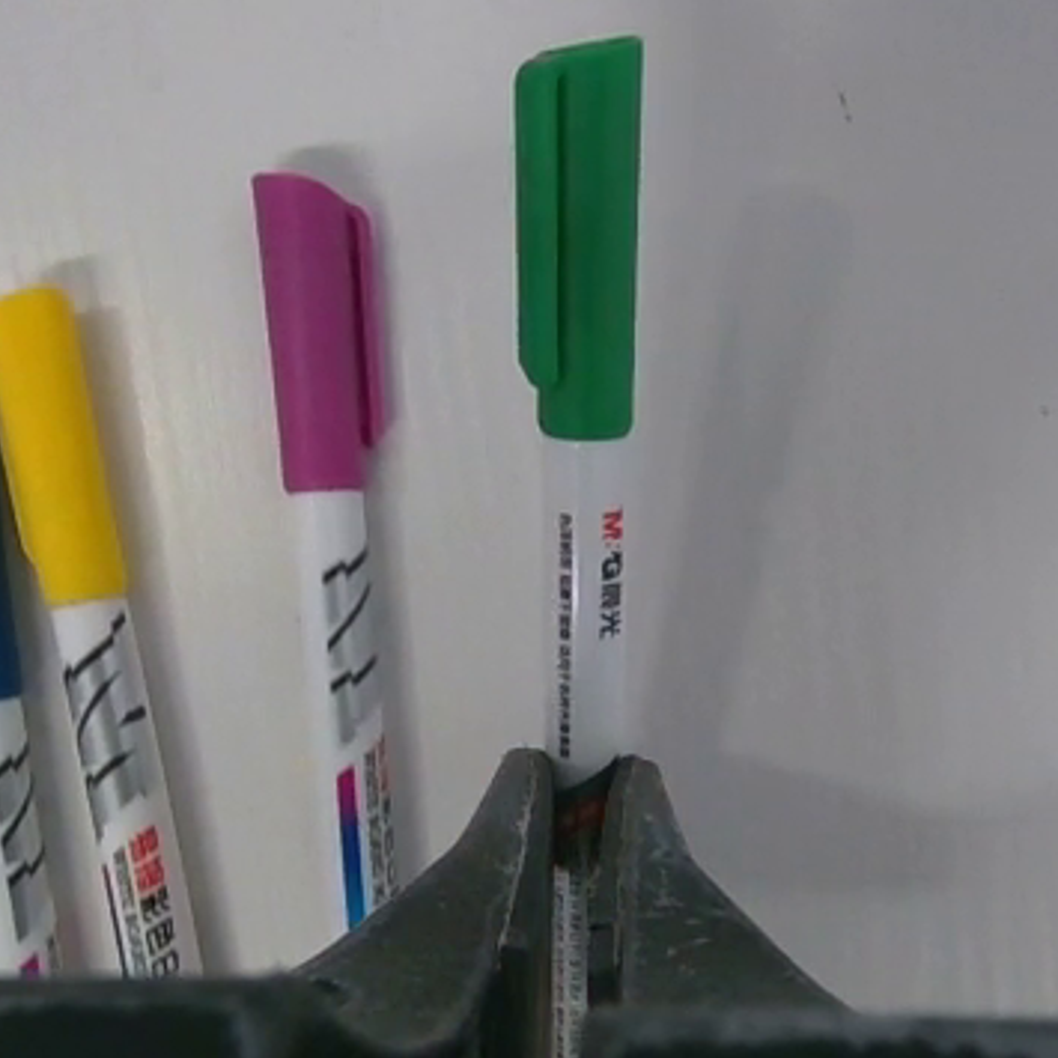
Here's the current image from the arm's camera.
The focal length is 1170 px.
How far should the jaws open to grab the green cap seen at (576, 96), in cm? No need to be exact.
About 1cm.
